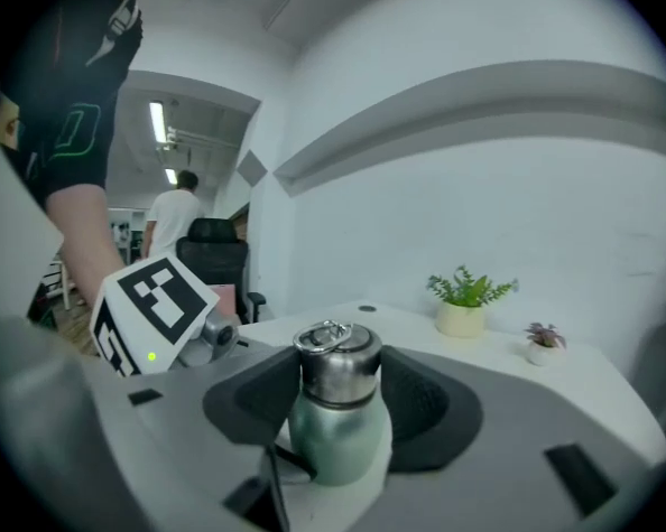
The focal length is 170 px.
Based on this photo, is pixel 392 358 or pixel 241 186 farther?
pixel 241 186

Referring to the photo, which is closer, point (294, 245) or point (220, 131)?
point (294, 245)

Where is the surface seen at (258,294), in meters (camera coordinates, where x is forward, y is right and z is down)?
(1.038, -0.481, 0.181)

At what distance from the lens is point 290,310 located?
1162mm

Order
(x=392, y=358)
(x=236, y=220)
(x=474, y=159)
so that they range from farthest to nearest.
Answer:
(x=236, y=220), (x=474, y=159), (x=392, y=358)

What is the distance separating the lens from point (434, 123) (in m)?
0.44

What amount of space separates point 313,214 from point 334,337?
925 millimetres

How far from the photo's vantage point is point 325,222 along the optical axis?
876mm

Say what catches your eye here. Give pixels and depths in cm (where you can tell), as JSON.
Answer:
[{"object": "pale wall", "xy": [512, 204]}, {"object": "smaller plant", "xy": [545, 343]}, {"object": "steel lid", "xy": [335, 372], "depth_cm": 9.5}, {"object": "potted plant", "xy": [464, 305], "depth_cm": 35.2}]

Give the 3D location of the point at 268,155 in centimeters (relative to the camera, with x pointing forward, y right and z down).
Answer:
(102.0, -45.6, -77.4)

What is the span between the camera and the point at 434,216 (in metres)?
0.48

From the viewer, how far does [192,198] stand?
3.214 ft

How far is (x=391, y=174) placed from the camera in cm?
58.7

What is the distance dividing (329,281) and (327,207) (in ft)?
1.27

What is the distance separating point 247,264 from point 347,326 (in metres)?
1.37

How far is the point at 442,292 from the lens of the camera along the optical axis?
1.319 feet

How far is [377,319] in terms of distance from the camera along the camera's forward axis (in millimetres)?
470

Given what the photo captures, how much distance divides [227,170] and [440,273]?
4181 mm
